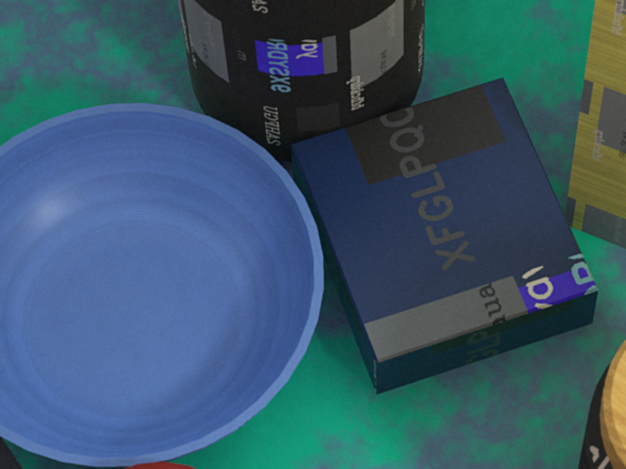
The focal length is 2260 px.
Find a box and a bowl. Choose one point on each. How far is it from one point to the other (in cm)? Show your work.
Box: at (443, 235), depth ≈ 72.7 cm
Bowl: at (147, 284), depth ≈ 74.8 cm
Difference in the image plane ≈ 9.8 cm
Depth difference = 74.8 − 72.7 = 2.1 cm
Straight-line distance = √(difference in the image plane² + depth difference²) = √(9.8² + 2.1²) = 10.0 cm
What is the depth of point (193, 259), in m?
0.751
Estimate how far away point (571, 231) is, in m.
0.726
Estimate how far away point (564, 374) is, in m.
0.732
